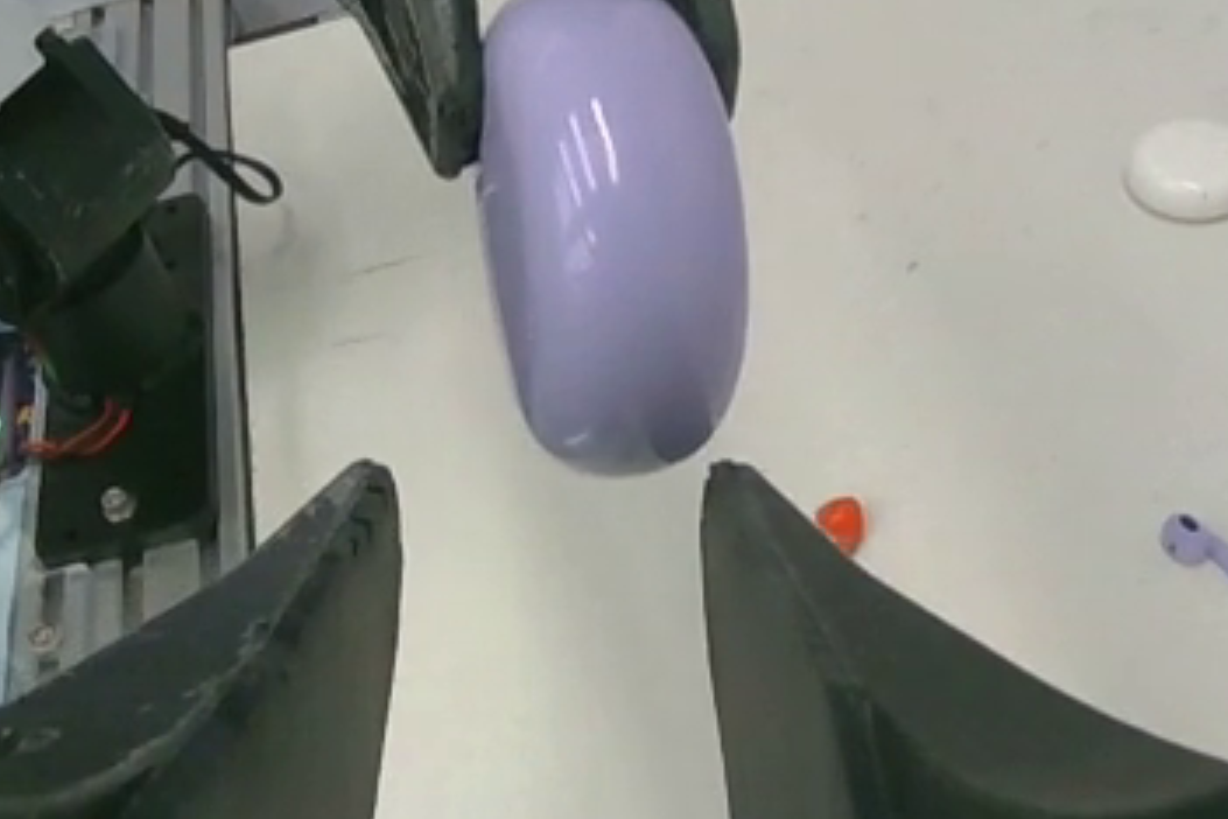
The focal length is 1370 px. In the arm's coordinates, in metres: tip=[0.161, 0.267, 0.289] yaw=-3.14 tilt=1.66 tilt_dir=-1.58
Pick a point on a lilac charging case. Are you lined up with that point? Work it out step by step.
Lilac charging case: pixel (610, 197)
Going straight down, the gripper lands at: (551, 489)
Gap right in the image ≈ 0.013 m
Gap up in the image ≈ -0.005 m (measured in the arm's xy plane; from this camera angle, the point appears above the landing spot)
Image right, in the arm's axes = (cos(yaw), sin(yaw)) = (cos(-3.14), sin(-3.14)) = (-1.000, -0.002)
Image up, in the arm's axes = (-sin(yaw), cos(yaw)) = (0.002, -1.000)
Move = gap right × image right + gap up × image up = 0.013 × (-1.000, -0.002) + (-0.005) × (0.002, -1.000) = (-0.013, 0.005) m
Target = tip + move = (0.161, 0.267) + (-0.013, 0.005) = (0.148, 0.272) m
Length of the move = √((-0.013)² + 0.005²) = 0.014 m
Lined up (within 0.02 m)? 0.014 < 0.02, so yes
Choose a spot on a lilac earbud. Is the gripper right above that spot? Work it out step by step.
Lilac earbud: pixel (1184, 537)
Going straight down, the gripper lands at: (551, 489)
Gap right in the image ≈ 0.152 m
Gap up in the image ≈ 0.160 m (measured in the arm's xy plane; from this camera angle, the point appears below the landing spot)
Image right, in the arm's axes = (cos(yaw), sin(yaw)) = (cos(-3.14), sin(-3.14)) = (-1.000, -0.002)
Image up, in the arm's axes = (-sin(yaw), cos(yaw)) = (0.002, -1.000)
Move = gap right × image right + gap up × image up = 0.152 × (-1.000, -0.002) + 0.160 × (0.002, -1.000) = (-0.152, -0.160) m
Target = tip + move = (0.161, 0.267) + (-0.152, -0.160) = (0.009, 0.107) m
Length of the move = √((-0.152)² + (-0.160)²) = 0.221 m
Lined up (within 0.02 m)? 0.221 ≥ 0.02, so no
